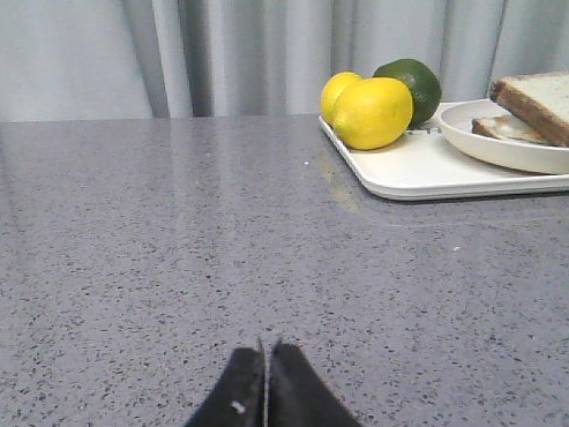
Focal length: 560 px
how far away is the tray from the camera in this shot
47.6 centimeters
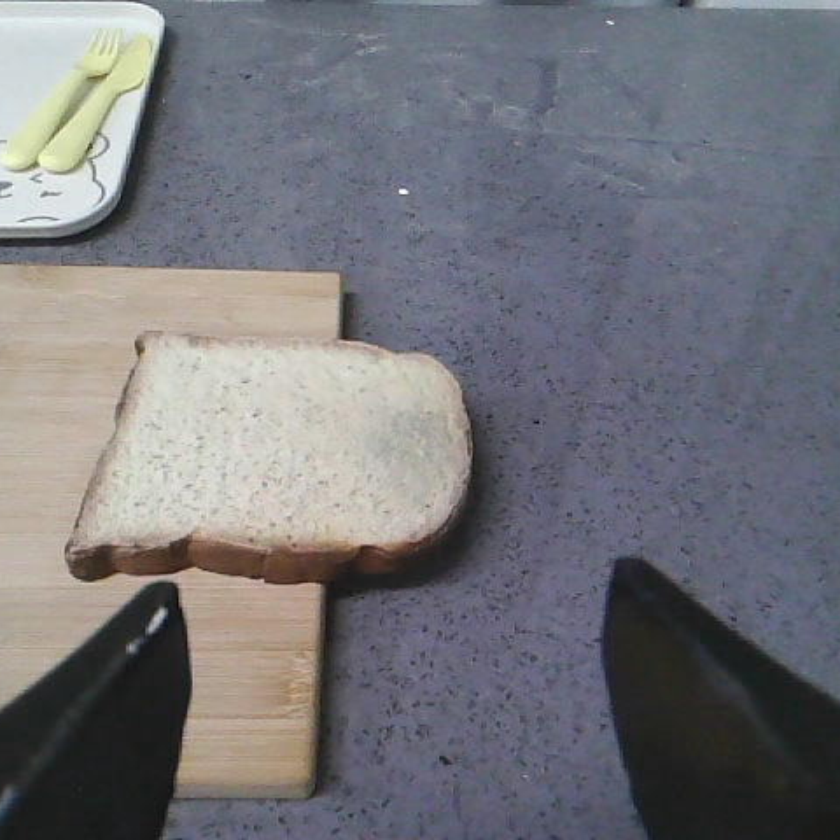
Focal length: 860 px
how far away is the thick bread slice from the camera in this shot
31.7 centimeters
